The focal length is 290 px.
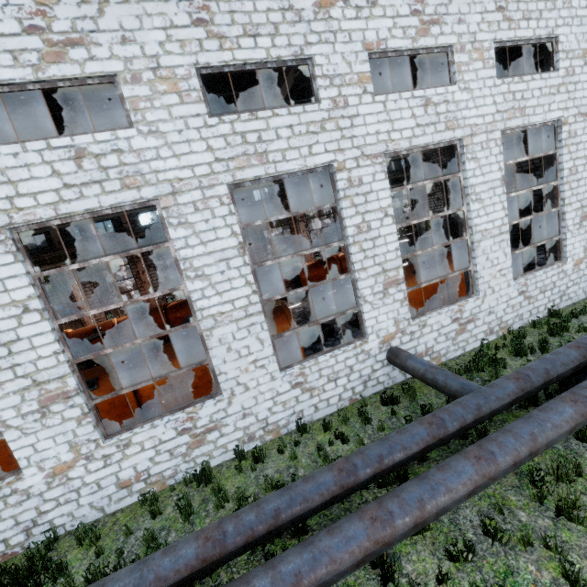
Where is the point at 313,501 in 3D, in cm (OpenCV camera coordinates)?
(33, 349, 494)

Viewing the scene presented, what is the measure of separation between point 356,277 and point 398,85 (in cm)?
1262

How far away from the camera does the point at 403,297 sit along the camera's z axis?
9117 millimetres

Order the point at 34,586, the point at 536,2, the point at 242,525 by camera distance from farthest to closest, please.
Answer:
the point at 536,2
the point at 34,586
the point at 242,525

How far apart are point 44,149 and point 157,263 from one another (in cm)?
3803

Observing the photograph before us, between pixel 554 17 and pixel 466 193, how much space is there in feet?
21.1

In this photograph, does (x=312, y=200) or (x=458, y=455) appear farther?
(x=312, y=200)

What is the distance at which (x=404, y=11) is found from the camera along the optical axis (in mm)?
7887

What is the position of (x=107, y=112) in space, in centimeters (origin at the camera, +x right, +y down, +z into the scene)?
(-715, -698, 1130)

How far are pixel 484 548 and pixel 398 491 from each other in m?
1.72

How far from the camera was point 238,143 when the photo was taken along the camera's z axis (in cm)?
700

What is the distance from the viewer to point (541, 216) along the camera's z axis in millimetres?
18578

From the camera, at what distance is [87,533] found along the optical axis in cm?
655

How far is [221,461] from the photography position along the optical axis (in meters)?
7.95

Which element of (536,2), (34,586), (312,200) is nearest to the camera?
(34,586)

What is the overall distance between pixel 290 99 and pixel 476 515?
15.6 m

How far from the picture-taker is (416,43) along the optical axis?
812 centimetres

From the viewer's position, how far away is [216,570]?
533 cm

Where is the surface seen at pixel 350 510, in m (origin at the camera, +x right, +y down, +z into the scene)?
(1.13, 4.29, 5.81)

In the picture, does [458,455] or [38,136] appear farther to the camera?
[38,136]

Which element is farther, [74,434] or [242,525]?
[74,434]

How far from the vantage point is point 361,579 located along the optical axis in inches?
184

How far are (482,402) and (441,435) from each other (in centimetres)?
122
